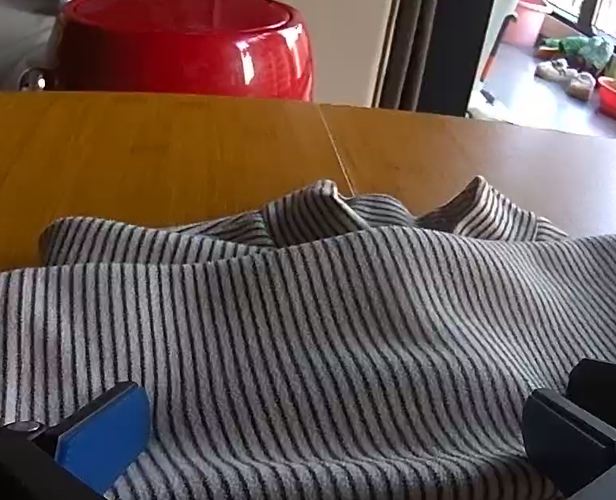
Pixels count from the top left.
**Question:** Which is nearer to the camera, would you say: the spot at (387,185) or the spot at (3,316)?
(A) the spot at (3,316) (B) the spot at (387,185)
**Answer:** (A)

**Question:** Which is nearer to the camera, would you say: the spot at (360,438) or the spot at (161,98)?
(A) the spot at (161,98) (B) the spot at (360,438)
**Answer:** (B)

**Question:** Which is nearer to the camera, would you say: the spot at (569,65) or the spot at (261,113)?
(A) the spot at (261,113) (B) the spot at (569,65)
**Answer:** (A)

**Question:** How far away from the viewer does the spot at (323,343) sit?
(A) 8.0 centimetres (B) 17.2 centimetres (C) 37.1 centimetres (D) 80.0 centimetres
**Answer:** (B)

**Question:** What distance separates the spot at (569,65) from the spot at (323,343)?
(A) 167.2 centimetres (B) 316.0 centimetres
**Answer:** (B)

